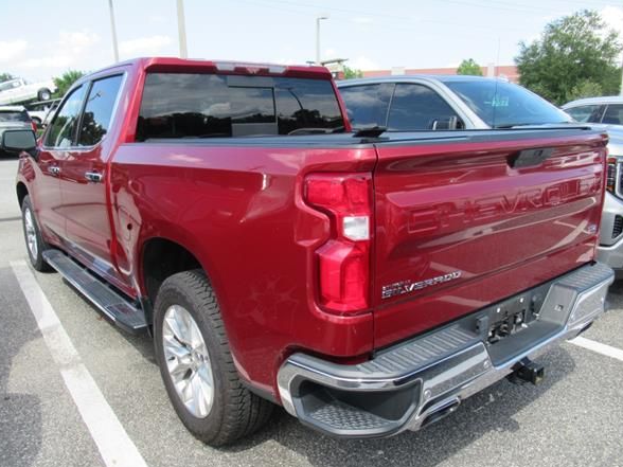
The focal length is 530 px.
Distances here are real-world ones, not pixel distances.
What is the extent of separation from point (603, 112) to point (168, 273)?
23.1 feet

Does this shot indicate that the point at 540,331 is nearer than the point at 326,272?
No

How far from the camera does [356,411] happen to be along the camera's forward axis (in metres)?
2.01

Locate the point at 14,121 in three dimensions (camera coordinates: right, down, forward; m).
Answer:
(-11.38, -4.30, 20.55)

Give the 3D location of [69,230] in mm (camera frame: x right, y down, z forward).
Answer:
(-1982, -26, 4387)

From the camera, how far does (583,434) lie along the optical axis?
2.80 metres

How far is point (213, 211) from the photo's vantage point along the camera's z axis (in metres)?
2.31

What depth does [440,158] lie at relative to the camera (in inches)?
79.7

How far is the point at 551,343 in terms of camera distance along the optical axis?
101 inches

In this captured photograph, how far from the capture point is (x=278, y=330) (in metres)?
2.08

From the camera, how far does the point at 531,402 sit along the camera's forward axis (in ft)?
10.2

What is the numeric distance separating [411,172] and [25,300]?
447 centimetres

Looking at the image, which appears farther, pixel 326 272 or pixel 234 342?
pixel 234 342

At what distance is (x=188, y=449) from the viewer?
2726 millimetres

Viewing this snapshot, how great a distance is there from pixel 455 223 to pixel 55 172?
140 inches

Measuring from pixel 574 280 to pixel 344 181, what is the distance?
1.71 m

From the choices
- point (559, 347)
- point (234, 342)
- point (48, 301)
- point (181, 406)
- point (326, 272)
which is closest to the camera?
point (326, 272)

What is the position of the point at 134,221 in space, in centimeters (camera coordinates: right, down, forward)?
(-101, -7, 304)

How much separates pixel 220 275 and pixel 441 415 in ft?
3.49

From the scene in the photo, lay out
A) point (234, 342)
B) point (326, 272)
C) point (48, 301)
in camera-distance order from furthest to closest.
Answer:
1. point (48, 301)
2. point (234, 342)
3. point (326, 272)

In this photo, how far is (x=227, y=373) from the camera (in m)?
2.43

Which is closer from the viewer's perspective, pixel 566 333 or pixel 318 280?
pixel 318 280

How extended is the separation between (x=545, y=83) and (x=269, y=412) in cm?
3424
